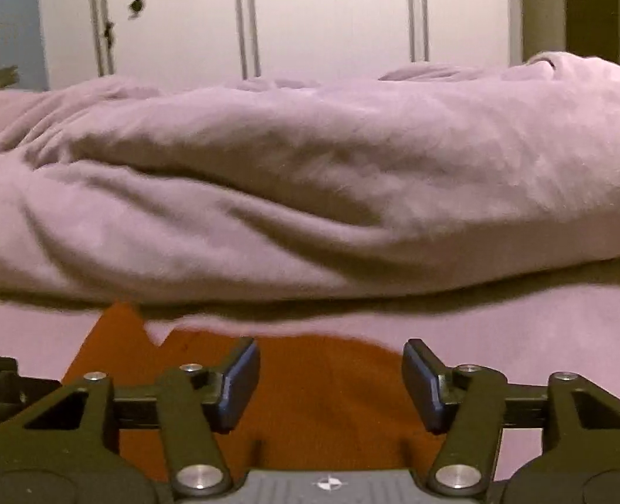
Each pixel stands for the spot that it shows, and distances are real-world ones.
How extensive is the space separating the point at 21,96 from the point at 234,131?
2.488 ft

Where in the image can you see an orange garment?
(317, 412)

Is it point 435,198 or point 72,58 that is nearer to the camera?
point 435,198

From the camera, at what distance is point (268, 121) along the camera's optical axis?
1.105 ft

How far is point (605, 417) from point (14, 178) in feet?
1.790

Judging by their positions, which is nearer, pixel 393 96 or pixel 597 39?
pixel 393 96

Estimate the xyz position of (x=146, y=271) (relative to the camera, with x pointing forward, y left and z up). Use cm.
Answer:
(34.3, 13.6, -1.6)

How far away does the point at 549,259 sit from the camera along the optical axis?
31.7 centimetres

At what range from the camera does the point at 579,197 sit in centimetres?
29.3

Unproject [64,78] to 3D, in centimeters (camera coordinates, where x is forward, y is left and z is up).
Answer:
(196.0, 135.3, 93.5)

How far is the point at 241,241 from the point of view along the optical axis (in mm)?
343

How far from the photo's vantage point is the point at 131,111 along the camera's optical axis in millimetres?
424

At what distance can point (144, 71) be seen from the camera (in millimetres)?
1935

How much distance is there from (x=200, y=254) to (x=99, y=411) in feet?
0.897

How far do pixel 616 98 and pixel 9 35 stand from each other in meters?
2.426

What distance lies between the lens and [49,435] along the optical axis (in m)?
0.060

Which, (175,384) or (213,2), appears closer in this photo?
(175,384)

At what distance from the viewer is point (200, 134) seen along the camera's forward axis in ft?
1.174
